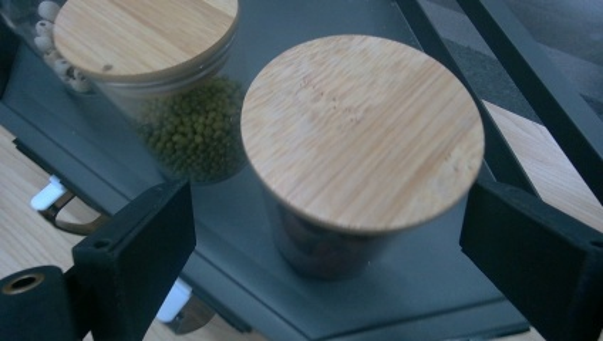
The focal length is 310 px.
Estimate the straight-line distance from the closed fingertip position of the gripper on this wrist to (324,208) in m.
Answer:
0.04

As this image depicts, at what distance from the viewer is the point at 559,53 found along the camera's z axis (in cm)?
139.2

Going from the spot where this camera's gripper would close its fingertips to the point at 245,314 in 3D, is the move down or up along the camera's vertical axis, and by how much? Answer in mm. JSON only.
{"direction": "down", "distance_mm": 49}

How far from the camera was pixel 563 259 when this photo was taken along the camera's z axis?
0.206 feet

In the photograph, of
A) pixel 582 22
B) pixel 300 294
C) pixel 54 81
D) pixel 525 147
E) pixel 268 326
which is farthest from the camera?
pixel 582 22

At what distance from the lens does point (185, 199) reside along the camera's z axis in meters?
0.09

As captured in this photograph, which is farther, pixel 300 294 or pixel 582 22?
pixel 582 22

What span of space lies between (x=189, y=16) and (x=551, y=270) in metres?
0.12

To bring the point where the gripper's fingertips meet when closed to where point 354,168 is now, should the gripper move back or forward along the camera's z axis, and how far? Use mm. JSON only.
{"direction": "back", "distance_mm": 36}

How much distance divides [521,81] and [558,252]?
0.358 ft

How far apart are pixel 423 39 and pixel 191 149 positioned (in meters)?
0.17

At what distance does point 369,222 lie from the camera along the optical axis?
7.0cm

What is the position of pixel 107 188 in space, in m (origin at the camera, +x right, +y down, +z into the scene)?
(-0.091, 0.008, 0.145)

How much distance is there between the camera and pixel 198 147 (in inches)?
5.34

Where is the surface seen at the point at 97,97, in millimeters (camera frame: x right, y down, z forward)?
(-127, -46, 192)

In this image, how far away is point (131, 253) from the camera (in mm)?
63

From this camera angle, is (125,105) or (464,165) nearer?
(464,165)

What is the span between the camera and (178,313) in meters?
0.15

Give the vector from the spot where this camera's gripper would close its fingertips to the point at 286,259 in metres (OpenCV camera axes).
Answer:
(-0.015, 0.034, 0.029)

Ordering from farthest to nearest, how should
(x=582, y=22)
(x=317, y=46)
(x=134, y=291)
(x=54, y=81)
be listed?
(x=582, y=22), (x=54, y=81), (x=317, y=46), (x=134, y=291)

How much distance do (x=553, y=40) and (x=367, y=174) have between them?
188.9 cm

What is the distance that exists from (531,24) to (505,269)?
1.91 metres

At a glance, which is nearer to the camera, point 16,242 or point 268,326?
point 268,326

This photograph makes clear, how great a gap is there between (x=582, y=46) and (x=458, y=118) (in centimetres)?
190.5

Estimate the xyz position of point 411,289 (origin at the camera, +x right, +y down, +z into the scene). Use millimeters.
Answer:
(50, 54, 141)

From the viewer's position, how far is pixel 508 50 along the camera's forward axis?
145 mm

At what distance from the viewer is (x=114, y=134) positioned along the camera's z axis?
7.11 inches
